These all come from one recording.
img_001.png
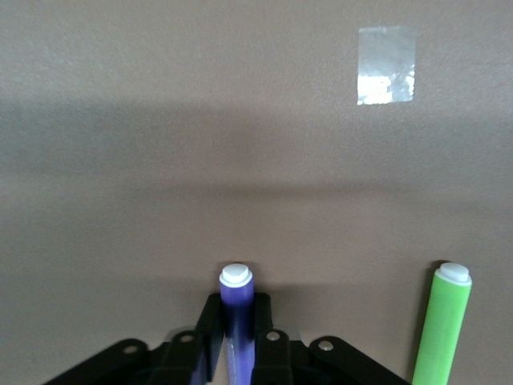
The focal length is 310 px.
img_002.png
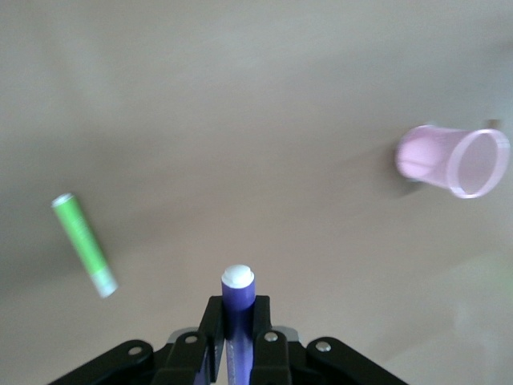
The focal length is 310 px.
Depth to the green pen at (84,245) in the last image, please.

36.1 cm

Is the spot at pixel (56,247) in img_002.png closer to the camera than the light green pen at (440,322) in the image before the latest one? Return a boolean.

false

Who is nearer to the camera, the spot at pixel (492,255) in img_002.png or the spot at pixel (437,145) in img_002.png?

the spot at pixel (437,145) in img_002.png

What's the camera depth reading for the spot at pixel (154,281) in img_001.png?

15.2 cm

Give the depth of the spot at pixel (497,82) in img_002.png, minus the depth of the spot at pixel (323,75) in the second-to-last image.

35.6 cm

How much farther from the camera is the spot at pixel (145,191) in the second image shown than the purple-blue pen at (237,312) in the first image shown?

22.6 cm

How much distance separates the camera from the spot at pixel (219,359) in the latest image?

14.2 cm

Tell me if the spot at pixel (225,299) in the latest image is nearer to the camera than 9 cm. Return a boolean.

false

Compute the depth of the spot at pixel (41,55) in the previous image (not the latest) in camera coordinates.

12.5 cm

